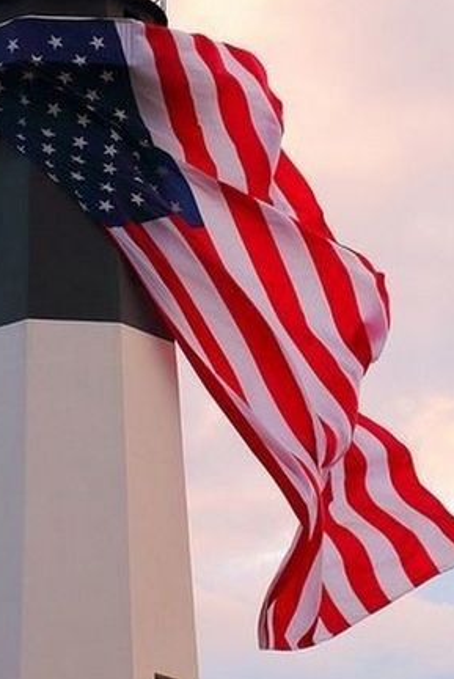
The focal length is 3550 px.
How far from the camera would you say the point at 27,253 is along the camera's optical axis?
41.8 metres

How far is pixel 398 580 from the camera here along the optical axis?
42162 mm

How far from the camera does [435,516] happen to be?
42.6m

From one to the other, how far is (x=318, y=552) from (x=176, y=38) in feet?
20.7

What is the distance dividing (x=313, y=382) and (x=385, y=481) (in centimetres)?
187

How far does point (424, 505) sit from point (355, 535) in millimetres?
958

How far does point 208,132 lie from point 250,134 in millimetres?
541

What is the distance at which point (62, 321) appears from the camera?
41.6 meters

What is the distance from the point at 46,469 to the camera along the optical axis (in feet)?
135

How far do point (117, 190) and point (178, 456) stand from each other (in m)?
3.23

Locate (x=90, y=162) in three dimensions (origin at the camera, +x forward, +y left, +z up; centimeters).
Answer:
(4212, 162, 210)

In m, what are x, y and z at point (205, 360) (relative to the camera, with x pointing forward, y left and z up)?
(41.89, 0.26, -0.25)

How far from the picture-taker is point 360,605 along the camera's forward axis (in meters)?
42.0

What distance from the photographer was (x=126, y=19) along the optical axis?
4262cm

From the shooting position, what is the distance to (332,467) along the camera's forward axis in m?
42.2

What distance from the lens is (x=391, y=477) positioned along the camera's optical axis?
4289 centimetres

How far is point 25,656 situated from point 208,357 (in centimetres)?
432

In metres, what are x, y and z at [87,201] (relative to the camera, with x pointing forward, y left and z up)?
(42.04, 1.66, 1.63)
